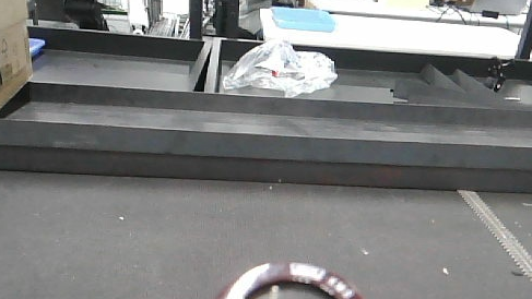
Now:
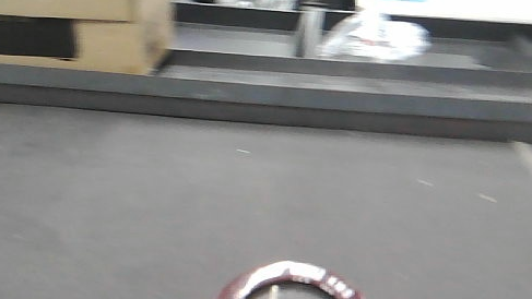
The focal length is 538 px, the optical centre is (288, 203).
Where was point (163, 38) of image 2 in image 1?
[16, 69]
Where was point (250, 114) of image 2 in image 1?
[134, 165]
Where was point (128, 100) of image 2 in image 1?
out of view
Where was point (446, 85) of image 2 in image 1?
[370, 123]
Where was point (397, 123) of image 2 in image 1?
[321, 172]
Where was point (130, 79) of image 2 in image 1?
out of view
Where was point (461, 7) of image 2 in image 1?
[369, 37]
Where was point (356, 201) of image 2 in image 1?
hidden
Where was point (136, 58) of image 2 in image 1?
out of view
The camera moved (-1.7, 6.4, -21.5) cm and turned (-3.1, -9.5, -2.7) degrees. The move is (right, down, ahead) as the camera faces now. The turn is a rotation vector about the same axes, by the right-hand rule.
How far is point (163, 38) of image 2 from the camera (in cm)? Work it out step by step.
Match in image 1: (16, 69)
Lens distortion: small
Without the rotation = (16, 69) rotated by (3.1, 9.5, 2.7) degrees = (124, 37)
Disparity in x = 124 - 163 = -39 px
Pixels from centre = 124 - 288 = -164 px
Depth = (focal length * move right - pixels from centre * move ahead) / disparity = (538 * (-1.7) - (-164) * (-21.5)) / (-39) = (-914.6 - 3526) / (-39) = -4440.6 / (-39) = 113.9 cm
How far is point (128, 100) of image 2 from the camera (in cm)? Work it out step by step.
Match in image 1: out of view, so can't triangulate
Depth by eye: about 102.7 cm
